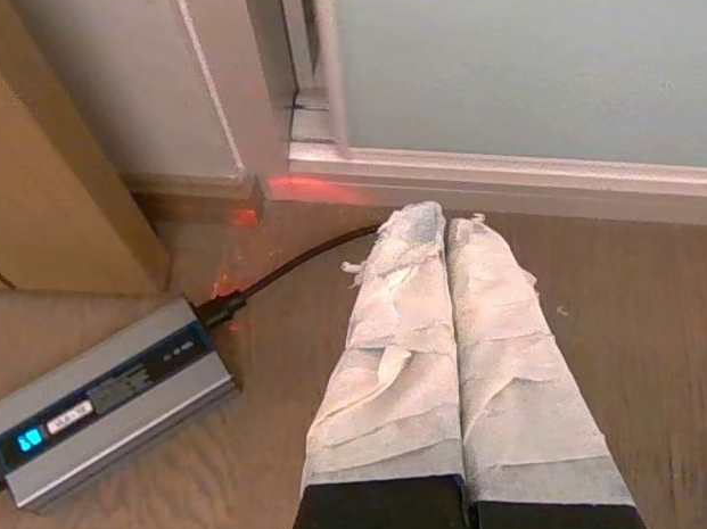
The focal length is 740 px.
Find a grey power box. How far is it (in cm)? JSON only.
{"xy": [79, 420], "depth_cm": 65.7}
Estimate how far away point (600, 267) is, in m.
0.763
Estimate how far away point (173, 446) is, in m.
0.698
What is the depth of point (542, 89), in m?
0.635
